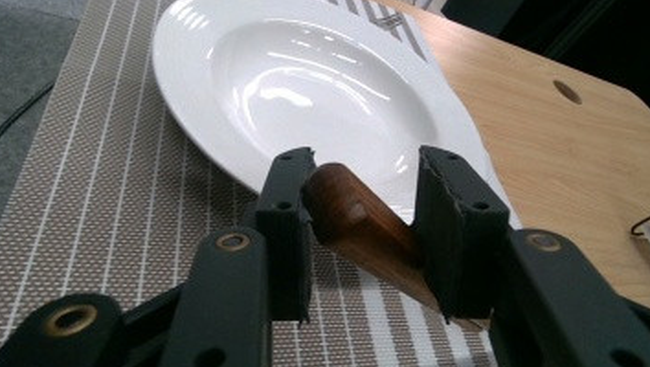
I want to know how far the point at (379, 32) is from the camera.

Around 31.4 centimeters.

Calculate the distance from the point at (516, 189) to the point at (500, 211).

Around 27.6 centimeters.

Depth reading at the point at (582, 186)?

Around 37.5 centimeters.

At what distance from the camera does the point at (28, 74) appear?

Around 97.3 centimeters.

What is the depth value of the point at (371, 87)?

Around 29.9 centimeters.

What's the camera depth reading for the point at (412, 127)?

Around 28.3 centimeters.

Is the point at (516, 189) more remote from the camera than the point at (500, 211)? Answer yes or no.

Yes.

